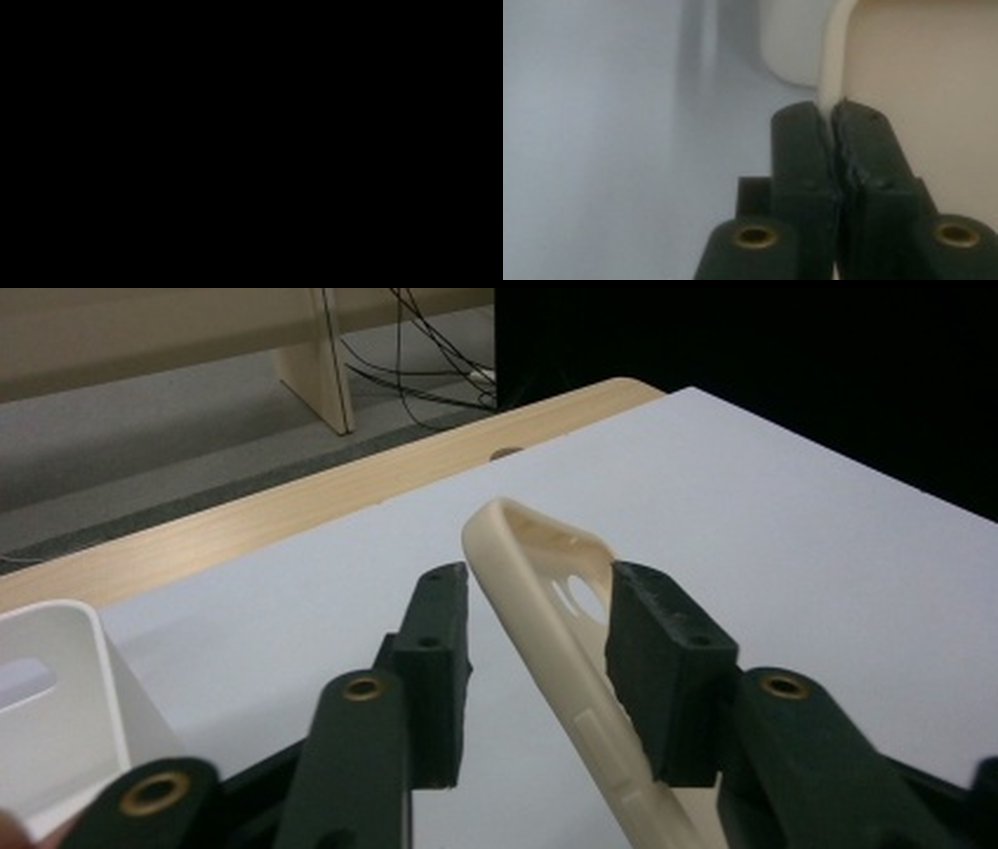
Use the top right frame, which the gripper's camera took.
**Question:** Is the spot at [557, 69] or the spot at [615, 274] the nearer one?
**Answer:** the spot at [615, 274]

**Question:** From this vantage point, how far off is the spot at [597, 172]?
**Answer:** 215 mm

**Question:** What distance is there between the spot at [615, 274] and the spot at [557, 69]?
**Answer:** 92 mm

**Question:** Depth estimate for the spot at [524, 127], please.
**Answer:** 217 mm

